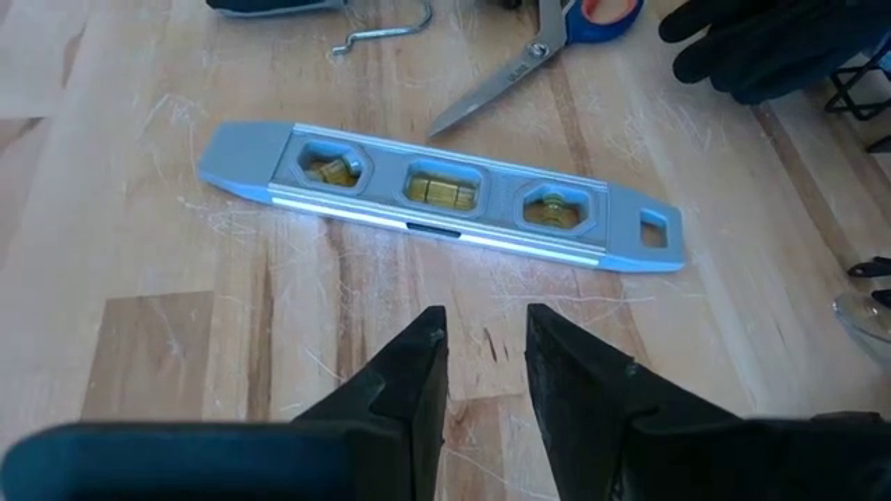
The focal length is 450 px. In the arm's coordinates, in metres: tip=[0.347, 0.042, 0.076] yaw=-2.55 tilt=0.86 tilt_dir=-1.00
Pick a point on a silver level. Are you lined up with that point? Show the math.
Silver level: at (442, 192)
Going straight down, the gripper lands at: (463, 391)
Gap right in the image ≈ -0.010 m
Gap up in the image ≈ 0.087 m
Image right, in the arm's axes = (cos(yaw), sin(yaw)) = (cos(-2.55), sin(-2.55)) = (-0.830, -0.558)
Image up, in the arm's axes = (-sin(yaw), cos(yaw)) = (0.558, -0.830)
Move = gap right * image right + gap up * image up = -0.010 * (-0.830, -0.558) + 0.087 * (0.558, -0.830) = (0.057, -0.067) m
New position = tip + move = (0.347, 0.042) + (0.057, -0.067) = (0.404, -0.025) m
Distance to move = sqrt(0.057^2 + (-0.067)^2) = 0.088 m
Lined up (within 0.02 m)? 0.088 >= 0.02, so no
